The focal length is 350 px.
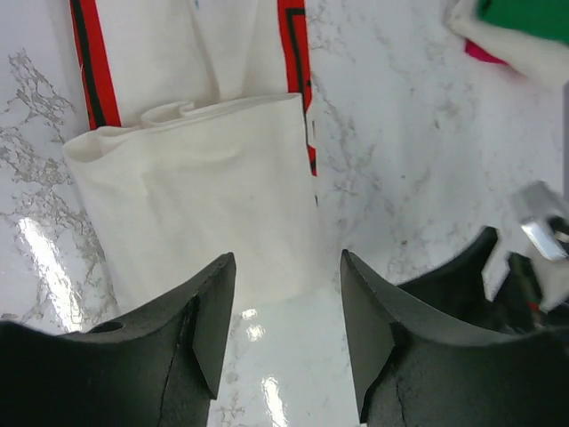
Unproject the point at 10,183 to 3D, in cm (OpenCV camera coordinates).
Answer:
(-19.8, -2.2, 24.5)

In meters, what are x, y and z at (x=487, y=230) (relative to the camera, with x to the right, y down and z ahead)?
(0.169, 0.013, 0.295)

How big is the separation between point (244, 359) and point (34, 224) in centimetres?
22.2

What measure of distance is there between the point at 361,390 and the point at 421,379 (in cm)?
5.2

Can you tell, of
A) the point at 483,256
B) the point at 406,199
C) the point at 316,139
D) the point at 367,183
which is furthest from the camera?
the point at 406,199

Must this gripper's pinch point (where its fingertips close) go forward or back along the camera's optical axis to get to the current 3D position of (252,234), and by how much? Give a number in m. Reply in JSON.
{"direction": "forward", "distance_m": 0.174}

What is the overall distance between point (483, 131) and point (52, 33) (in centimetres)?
47.7

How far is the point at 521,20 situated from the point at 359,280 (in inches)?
16.20

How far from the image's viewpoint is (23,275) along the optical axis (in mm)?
256

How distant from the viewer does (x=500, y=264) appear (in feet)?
1.701

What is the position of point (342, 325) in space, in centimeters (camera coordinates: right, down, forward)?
(6.1, 12.7, 40.1)

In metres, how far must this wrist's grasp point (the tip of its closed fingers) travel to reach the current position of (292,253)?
0.186

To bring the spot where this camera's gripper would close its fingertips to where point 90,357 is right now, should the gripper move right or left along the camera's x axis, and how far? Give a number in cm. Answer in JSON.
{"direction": "left", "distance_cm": 2.5}

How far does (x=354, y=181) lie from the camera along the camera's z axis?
37.8 centimetres

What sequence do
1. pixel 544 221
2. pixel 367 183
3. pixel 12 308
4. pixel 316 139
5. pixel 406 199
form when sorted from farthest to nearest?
1. pixel 406 199
2. pixel 367 183
3. pixel 316 139
4. pixel 12 308
5. pixel 544 221

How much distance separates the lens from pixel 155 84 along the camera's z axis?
0.908 feet

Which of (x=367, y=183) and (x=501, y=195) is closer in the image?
(x=367, y=183)

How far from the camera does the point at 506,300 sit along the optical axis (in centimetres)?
26.0

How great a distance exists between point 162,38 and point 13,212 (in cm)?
17.1

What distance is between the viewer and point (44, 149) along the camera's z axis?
250 millimetres

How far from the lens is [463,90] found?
1.421ft

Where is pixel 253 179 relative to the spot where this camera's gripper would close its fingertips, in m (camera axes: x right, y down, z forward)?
(-0.031, -0.051, 0.166)

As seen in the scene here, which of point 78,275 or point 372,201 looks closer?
point 78,275

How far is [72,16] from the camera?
0.244m

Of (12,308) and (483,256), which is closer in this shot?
(12,308)

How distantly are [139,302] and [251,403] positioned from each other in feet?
0.545

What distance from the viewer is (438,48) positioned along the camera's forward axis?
0.405 metres
